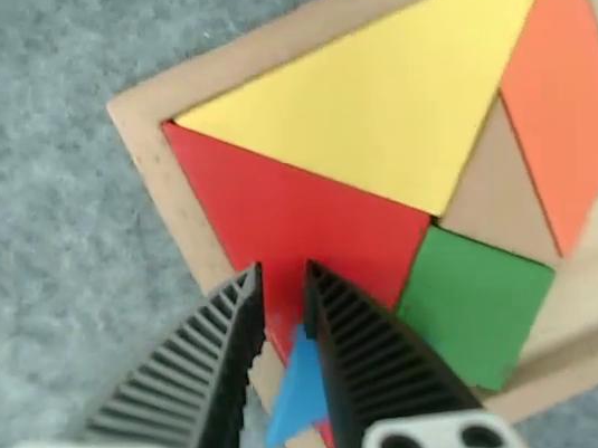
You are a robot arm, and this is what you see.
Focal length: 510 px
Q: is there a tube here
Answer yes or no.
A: no
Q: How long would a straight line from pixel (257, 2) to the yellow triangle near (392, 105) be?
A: 3.8cm
